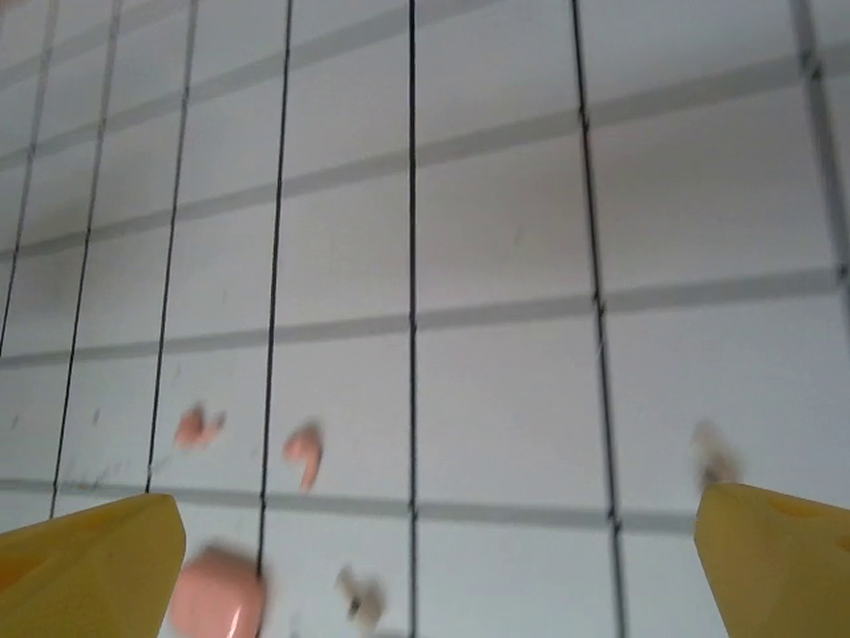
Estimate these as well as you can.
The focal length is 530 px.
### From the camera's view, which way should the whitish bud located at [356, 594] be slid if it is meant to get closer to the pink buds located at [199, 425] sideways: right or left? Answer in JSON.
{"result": "left"}

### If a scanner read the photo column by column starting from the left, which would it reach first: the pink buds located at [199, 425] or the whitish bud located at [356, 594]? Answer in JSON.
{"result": "the pink buds"}

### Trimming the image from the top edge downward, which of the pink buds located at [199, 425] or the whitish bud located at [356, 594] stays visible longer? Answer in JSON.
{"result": "the whitish bud"}

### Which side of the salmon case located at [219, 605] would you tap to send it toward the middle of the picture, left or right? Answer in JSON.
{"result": "left"}

